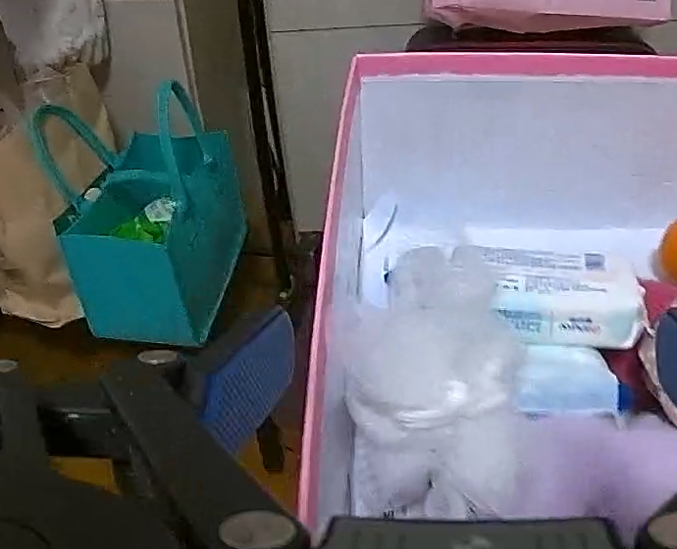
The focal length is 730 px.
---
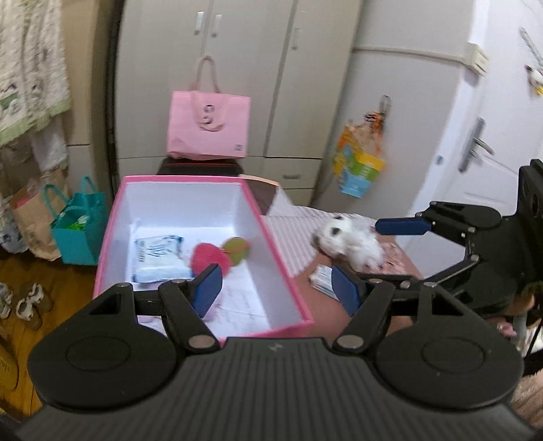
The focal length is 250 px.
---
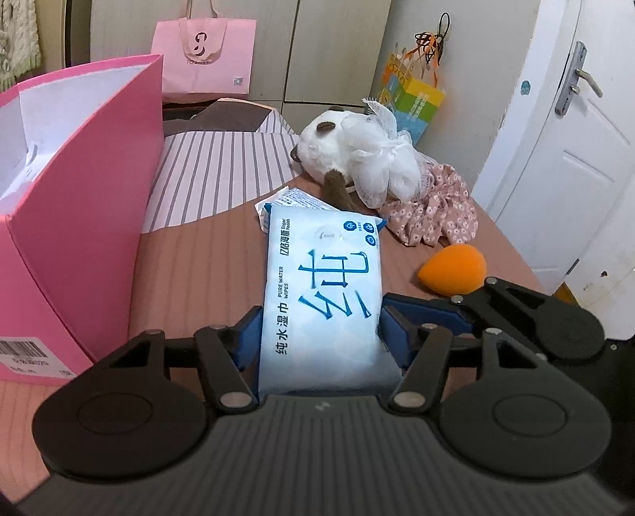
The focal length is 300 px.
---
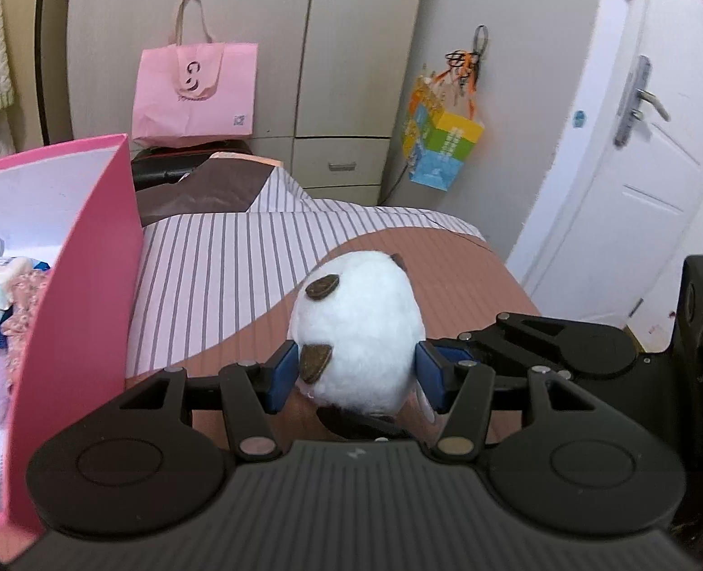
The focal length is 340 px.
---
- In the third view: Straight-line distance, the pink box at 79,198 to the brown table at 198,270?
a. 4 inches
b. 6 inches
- a. 4 inches
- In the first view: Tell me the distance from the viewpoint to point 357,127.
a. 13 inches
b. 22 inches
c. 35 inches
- a. 13 inches
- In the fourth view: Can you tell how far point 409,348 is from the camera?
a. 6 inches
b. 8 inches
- a. 6 inches
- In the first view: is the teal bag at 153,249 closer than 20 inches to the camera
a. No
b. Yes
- a. No
